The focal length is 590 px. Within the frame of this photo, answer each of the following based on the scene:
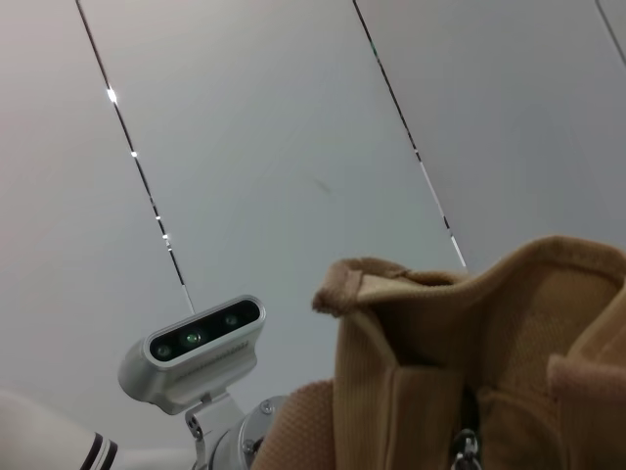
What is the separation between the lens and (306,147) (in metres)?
0.90

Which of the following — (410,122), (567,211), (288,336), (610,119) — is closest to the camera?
(610,119)

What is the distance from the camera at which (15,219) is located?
2.443 ft

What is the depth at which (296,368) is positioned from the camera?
2.658 feet

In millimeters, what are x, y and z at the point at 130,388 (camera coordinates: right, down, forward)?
(-118, 95, 373)

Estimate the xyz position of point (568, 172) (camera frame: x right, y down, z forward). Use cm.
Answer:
(28.1, -7.2, 67.3)

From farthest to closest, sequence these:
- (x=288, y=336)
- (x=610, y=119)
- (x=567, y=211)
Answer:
(x=288, y=336)
(x=567, y=211)
(x=610, y=119)

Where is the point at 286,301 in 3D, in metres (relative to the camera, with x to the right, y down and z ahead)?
(-0.047, 0.091, 0.829)

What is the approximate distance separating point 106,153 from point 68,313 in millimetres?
219

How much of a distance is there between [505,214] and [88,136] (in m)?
0.57

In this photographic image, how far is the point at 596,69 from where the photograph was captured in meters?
0.60

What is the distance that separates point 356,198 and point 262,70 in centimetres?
24.4

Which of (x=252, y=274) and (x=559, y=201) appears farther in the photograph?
(x=252, y=274)

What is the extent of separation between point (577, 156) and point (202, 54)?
544 mm

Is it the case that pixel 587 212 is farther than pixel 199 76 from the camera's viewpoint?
No

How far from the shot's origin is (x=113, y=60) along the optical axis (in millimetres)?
842

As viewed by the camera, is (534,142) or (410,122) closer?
(534,142)

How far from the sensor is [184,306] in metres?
0.78

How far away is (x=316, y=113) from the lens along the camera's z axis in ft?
3.02

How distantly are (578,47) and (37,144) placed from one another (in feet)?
2.15

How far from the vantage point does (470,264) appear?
915 millimetres

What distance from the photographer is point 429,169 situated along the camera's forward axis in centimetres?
93.7

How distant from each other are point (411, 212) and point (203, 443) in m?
0.61
